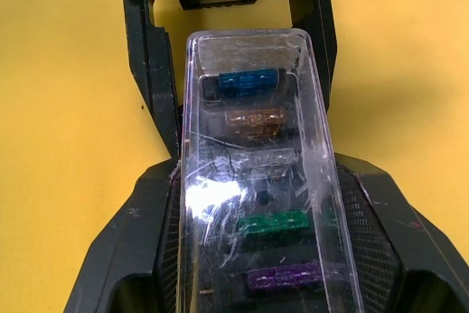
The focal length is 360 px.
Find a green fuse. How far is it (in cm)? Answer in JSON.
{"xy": [290, 221], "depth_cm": 8.6}
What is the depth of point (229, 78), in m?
0.11
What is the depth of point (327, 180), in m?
0.09
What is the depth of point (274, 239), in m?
0.08
